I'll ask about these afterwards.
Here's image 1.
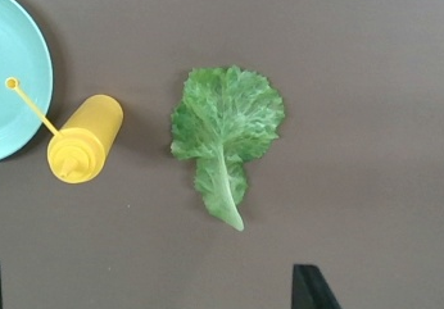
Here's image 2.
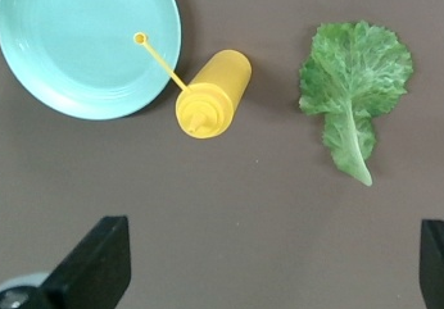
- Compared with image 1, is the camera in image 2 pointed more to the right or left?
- Left.
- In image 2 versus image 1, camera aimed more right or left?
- Left.
